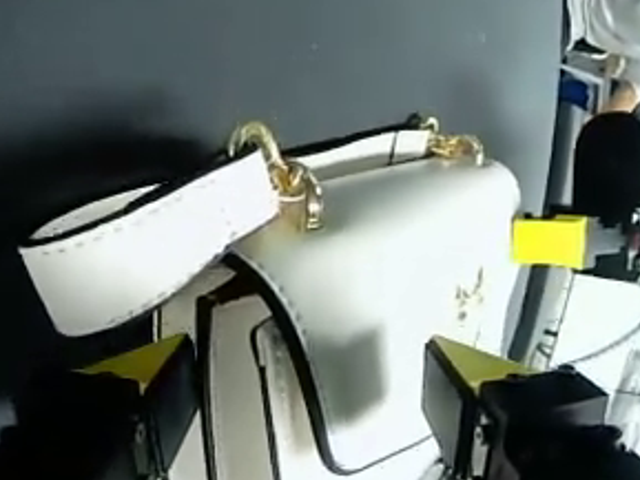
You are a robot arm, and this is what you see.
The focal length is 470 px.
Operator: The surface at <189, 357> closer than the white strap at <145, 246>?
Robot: No
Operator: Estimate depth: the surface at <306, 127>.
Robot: About 16.3 centimeters
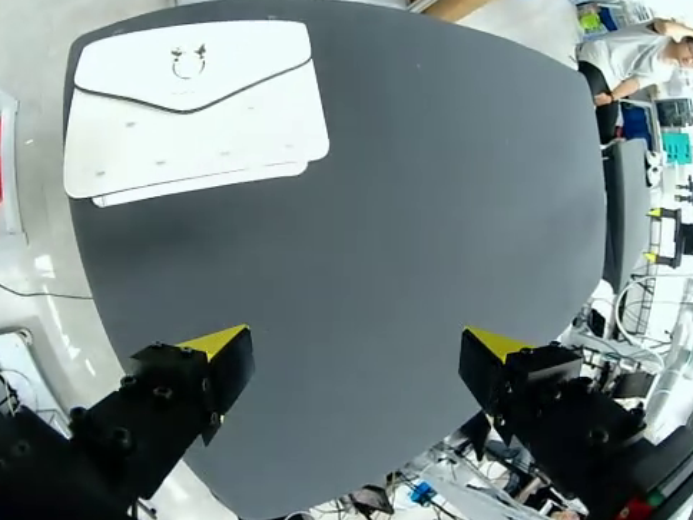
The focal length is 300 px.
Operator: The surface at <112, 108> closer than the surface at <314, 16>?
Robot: Yes
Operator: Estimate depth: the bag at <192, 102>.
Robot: About 16.4 centimeters
